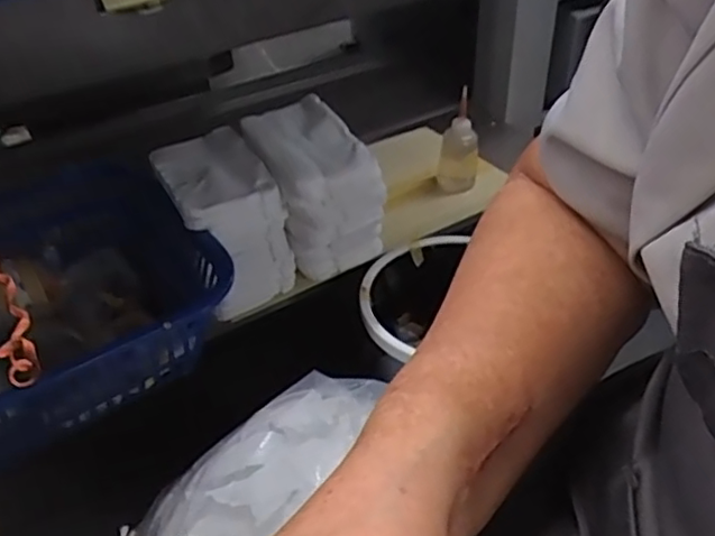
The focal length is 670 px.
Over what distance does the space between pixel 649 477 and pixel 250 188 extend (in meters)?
0.677

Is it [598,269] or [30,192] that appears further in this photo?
[30,192]

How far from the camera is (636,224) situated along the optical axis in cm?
22.4

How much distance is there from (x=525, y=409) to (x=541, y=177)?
14.4 cm

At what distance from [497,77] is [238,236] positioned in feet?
2.159

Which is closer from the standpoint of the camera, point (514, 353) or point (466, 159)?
point (514, 353)

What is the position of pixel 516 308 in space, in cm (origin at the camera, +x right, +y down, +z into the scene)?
(6.8, 1.7, 28.5)

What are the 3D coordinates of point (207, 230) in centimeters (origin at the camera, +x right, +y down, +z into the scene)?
(-18.9, -4.7, 84.4)

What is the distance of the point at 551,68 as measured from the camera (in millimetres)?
1337

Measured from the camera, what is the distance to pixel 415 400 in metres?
0.236

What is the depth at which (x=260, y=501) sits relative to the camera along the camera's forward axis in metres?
0.730

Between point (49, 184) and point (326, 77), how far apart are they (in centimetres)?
88.9

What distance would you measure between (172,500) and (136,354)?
7.83 inches

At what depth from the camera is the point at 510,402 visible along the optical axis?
0.254 metres

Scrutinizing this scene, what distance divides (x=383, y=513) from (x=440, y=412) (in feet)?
0.158

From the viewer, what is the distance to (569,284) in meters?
0.300

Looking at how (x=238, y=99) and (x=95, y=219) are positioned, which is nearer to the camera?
(x=95, y=219)

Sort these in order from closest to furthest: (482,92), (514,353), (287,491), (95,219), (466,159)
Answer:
1. (514,353)
2. (287,491)
3. (95,219)
4. (466,159)
5. (482,92)

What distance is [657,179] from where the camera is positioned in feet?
0.704

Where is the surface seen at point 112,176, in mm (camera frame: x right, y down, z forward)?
(-374, -140, 1026)

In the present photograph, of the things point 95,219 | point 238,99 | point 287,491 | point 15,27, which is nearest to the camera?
point 15,27

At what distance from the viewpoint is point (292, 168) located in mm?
928

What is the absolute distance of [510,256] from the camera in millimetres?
307
